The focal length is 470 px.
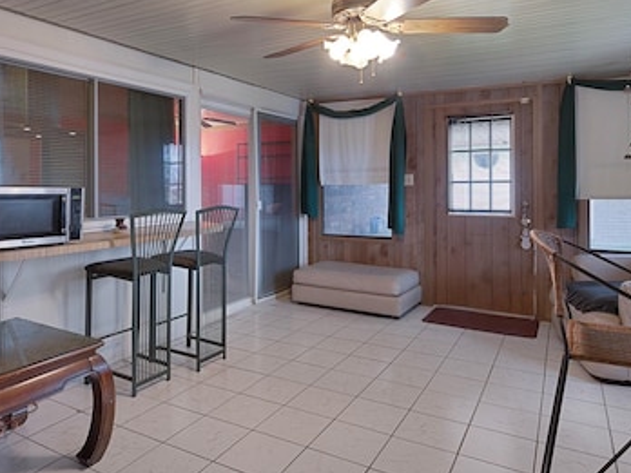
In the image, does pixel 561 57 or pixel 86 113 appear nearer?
pixel 86 113

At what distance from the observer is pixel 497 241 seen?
4944 mm

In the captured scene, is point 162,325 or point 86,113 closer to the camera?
point 86,113

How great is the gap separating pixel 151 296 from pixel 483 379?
2.30m

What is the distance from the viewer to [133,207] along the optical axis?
3.58 m

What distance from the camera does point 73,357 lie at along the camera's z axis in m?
2.15

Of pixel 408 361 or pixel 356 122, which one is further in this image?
pixel 356 122

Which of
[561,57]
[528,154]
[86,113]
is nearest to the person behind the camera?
[86,113]

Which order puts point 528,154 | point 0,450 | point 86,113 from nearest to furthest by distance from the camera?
point 0,450, point 86,113, point 528,154

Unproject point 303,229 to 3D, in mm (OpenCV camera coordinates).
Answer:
(-166, -121, 5854)

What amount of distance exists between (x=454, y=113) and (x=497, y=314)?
2.10 meters

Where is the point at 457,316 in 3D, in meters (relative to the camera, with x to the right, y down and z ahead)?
(1.38, 0.75, 4.85)

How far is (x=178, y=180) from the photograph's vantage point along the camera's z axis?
395 cm

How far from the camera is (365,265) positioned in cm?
553

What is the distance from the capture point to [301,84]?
4.70 metres

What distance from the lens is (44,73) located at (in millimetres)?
2877

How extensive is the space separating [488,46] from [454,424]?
2.54m

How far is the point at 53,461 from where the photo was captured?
2324 millimetres

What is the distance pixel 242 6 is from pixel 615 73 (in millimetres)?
3562

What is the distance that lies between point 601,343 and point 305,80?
366 centimetres

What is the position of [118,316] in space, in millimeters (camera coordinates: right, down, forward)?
(-1459, 568, 3494)

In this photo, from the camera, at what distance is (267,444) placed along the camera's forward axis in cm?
251

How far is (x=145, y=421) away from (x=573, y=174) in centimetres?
408
